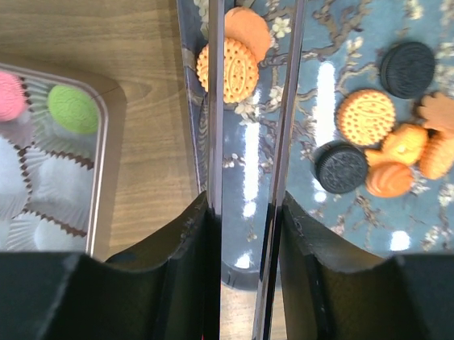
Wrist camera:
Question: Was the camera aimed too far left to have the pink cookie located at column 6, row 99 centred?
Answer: no

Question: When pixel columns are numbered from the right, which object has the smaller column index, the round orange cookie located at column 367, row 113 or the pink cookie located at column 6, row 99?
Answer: the round orange cookie

